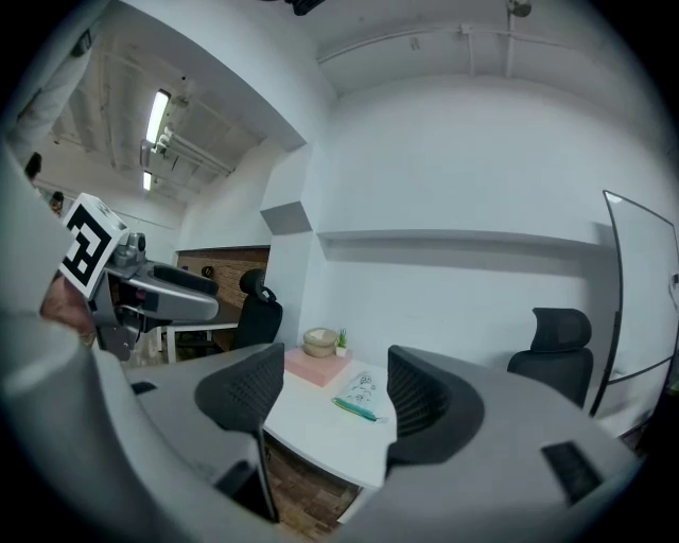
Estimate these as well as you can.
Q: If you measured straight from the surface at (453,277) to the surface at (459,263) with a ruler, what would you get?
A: roughly 7.9cm
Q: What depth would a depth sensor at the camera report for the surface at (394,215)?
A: 75.4cm from the camera.
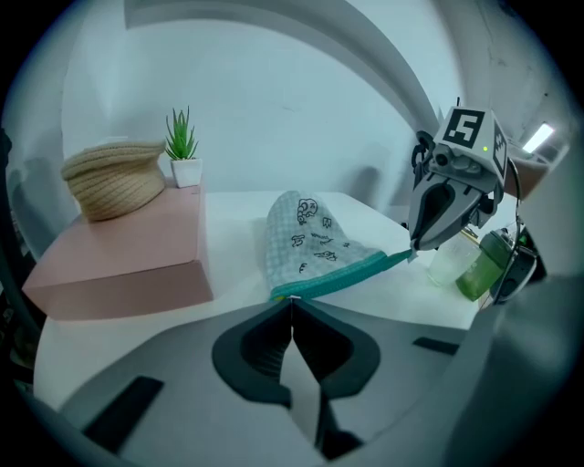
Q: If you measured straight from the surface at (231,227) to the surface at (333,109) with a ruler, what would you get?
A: roughly 57.7cm
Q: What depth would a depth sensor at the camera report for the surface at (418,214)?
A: 14.2cm from the camera.
